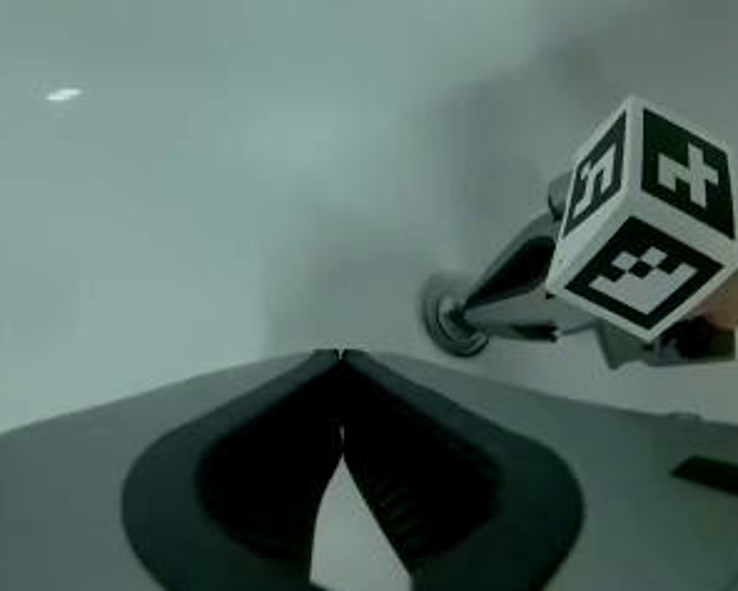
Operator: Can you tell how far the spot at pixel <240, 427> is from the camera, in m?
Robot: roughly 0.081 meters
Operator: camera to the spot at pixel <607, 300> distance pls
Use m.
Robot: roughly 0.152 meters
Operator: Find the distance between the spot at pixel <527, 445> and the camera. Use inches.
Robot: roughly 3.2 inches
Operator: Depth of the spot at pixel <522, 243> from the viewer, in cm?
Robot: roughly 25.8 centimeters
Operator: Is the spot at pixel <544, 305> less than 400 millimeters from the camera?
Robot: yes
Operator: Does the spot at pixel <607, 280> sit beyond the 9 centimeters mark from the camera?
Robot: yes
